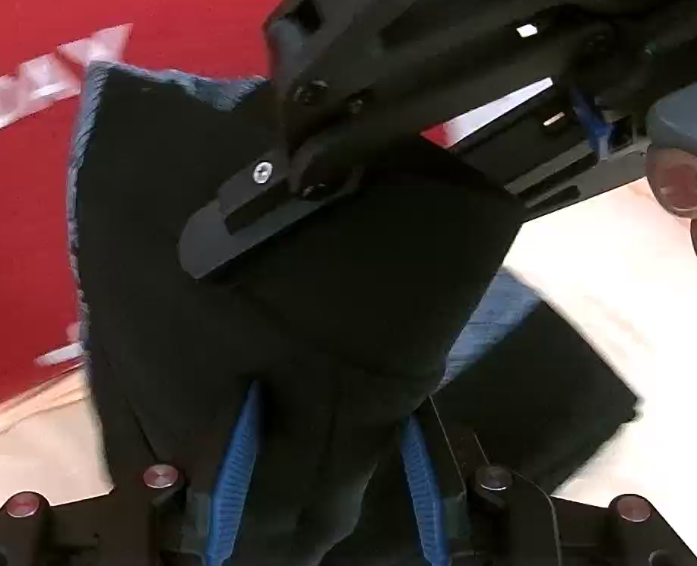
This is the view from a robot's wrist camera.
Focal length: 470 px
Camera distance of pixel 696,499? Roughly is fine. 252 mm
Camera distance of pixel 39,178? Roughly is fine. 242 mm
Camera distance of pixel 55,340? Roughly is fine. 306 mm
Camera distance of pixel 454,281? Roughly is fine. 90 mm
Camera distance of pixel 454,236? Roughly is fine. 89 mm
